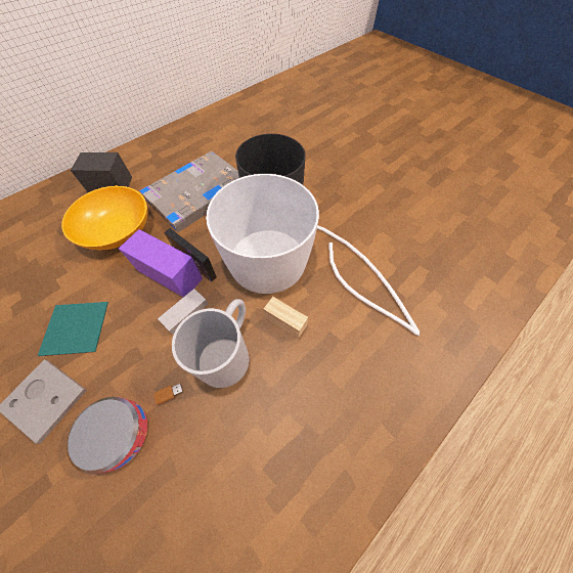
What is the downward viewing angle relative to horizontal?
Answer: About 61°
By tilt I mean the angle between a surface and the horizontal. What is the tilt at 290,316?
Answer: About 1°
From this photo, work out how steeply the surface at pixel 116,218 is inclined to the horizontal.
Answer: About 2°
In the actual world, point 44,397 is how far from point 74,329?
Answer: About 10.1 centimetres
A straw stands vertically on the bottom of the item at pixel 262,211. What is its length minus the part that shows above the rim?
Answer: About 12.0 centimetres
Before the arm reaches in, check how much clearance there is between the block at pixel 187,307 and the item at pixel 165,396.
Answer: About 7.9 centimetres
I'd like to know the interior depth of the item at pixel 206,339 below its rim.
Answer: About 10.0 centimetres
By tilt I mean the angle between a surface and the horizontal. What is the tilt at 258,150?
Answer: About 90°
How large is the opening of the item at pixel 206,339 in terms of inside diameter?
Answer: About 7.4 centimetres
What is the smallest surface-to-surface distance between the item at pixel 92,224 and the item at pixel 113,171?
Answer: About 2.2 centimetres
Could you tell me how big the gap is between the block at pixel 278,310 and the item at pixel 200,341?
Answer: About 2.7 centimetres
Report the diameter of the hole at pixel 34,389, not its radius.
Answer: About 2.7 centimetres
